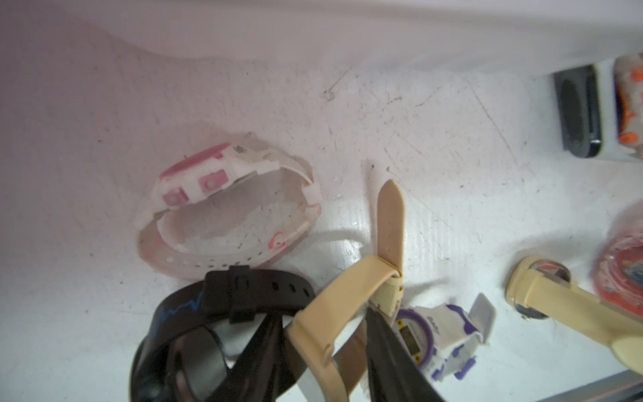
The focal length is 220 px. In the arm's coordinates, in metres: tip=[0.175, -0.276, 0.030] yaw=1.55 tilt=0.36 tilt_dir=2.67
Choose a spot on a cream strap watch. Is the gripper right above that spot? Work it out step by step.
Cream strap watch: pixel (206, 173)
Going straight down, the gripper lands at: (322, 324)
Offset right in the image ~ -0.038 m
Offset up in the image ~ 0.060 m
Image right, in the arm's axes = (cos(yaw), sin(yaw)) = (cos(1.55), sin(1.55)) = (0.021, 1.000)
Image up, in the arm's axes = (-sin(yaw), cos(yaw)) = (-1.000, 0.021)
Move = offset right * image right + offset up * image up = -0.038 * (0.021, 1.000) + 0.060 * (-1.000, 0.021) = (-0.061, -0.037) m
Target = tip + move = (0.175, -0.276) + (-0.061, -0.037) = (0.114, -0.313) m
Distance to move = sqrt((-0.061)**2 + (-0.037)**2) = 0.071 m
Lined up (within 0.02 m)? 0.071 >= 0.02, so no
